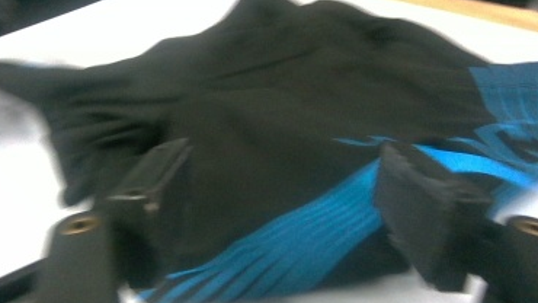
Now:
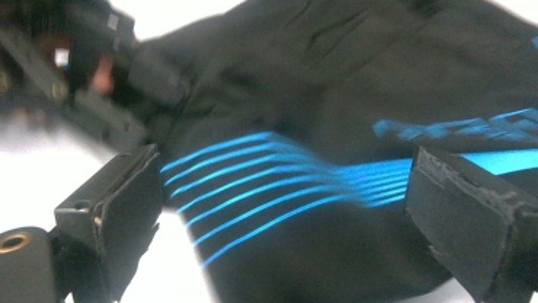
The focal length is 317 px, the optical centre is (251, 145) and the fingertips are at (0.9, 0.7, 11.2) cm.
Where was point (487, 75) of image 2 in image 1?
[430, 102]
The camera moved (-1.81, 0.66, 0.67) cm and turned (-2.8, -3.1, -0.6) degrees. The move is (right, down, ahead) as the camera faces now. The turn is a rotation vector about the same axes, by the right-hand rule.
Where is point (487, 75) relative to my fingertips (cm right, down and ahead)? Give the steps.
In image 1: (430, 102)
Lens distortion: small
Corrected for the turn = (430, 102) rotated by (2.8, 3.1, 0.6) degrees = (455, 86)
Shift in x = 455 - 487 = -32 px
Pixels from centre = 455 - 251 = 204 px
Depth = (focal length * move right - pixels from centre * move ahead) / shift = (317 * (-1.81) - 204 * 0.67) / (-32) = (-573.77 - 136.68) / (-32) = -710.45 / (-32) = 22.2 cm
Right of the camera ~ 16.8 cm
Down from the camera ~ -5.0 cm
From the fingertips = (right, down, depth) - fingertips = (16.8, -5.0, 22.2) - (0.9, 0.7, 11.2) = (15.9, -5.7, 11.0) cm
Between the fingers? no
